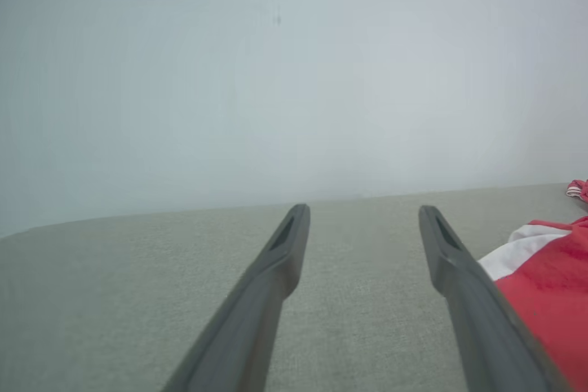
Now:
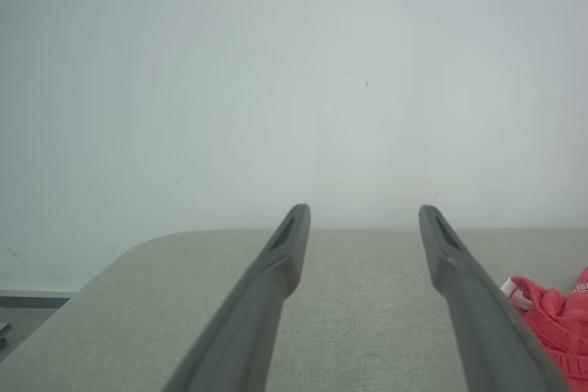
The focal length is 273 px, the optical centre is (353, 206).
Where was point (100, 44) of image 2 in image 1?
out of view
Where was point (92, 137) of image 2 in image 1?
out of view
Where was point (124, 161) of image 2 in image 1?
out of view
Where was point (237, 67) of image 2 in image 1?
out of view
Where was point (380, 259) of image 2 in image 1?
hidden
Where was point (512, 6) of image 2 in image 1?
out of view
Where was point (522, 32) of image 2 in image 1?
out of view
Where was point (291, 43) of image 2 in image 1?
out of view
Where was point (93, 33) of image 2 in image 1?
out of view
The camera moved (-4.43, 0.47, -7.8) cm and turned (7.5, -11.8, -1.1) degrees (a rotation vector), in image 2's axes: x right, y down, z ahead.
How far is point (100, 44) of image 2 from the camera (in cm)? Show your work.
Match in image 1: out of view, so can't triangulate
Depth by eye: about 49.4 cm
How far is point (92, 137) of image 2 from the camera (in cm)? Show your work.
Match in image 1: out of view, so can't triangulate
Depth by eye: about 55.3 cm
